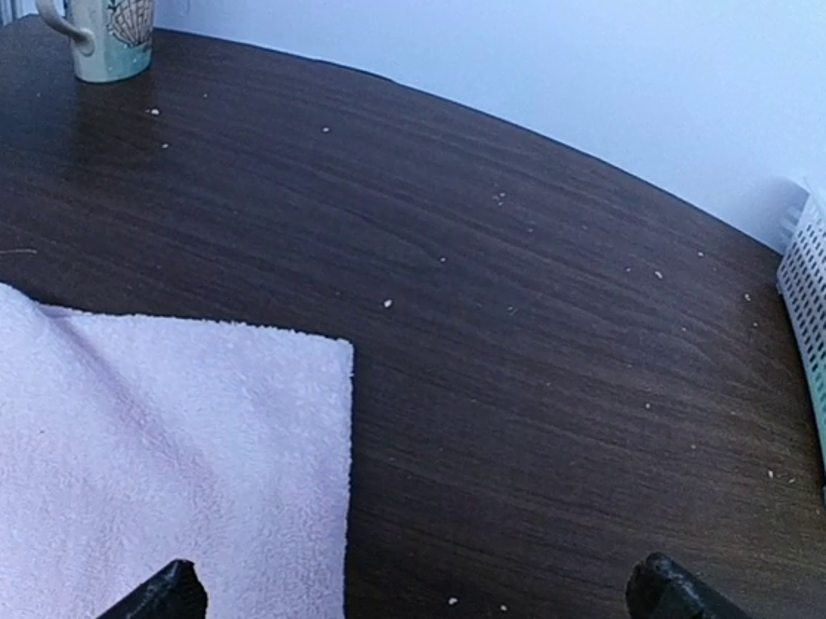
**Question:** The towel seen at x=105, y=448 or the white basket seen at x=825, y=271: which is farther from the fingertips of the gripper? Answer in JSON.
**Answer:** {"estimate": "white basket"}

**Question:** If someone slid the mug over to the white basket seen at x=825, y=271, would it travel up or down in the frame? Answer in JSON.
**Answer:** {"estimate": "down"}

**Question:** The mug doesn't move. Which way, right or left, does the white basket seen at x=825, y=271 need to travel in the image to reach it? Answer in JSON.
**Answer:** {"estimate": "left"}

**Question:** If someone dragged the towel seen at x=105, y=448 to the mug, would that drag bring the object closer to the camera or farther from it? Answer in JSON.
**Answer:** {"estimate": "farther"}

